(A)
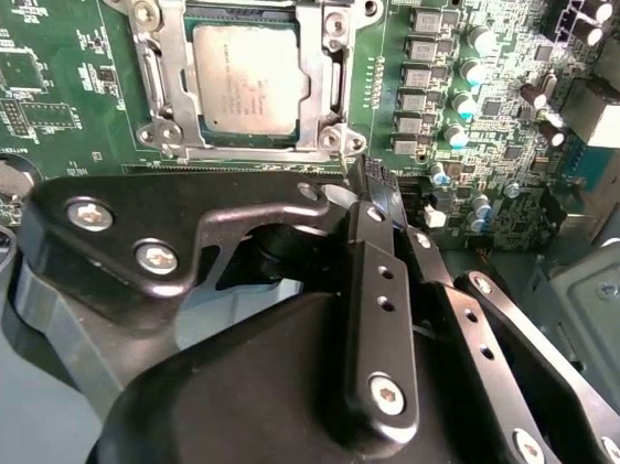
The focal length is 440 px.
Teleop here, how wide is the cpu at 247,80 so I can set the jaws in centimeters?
4.4 cm
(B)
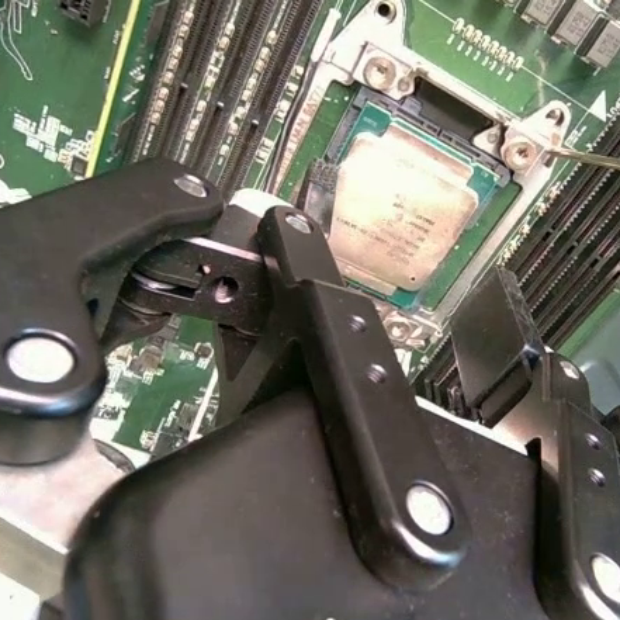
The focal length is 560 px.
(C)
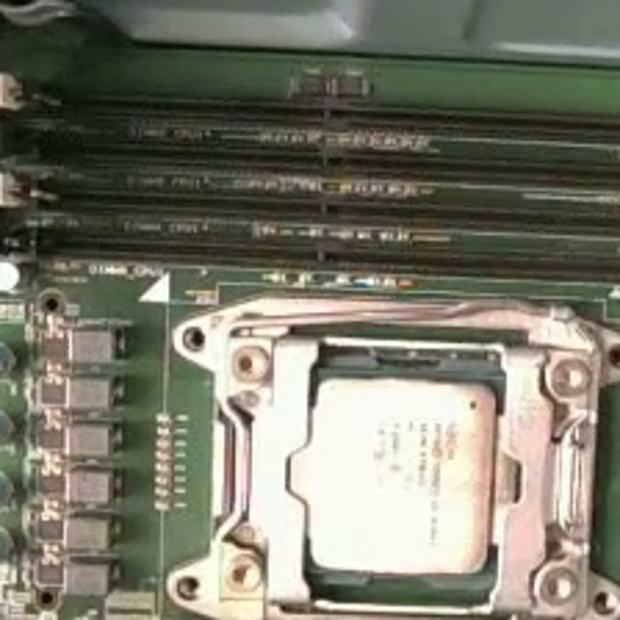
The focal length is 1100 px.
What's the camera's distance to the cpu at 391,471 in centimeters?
24.1 cm
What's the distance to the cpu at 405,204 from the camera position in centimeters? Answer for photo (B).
16.8 cm
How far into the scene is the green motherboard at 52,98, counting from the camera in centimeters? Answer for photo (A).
18.5 cm
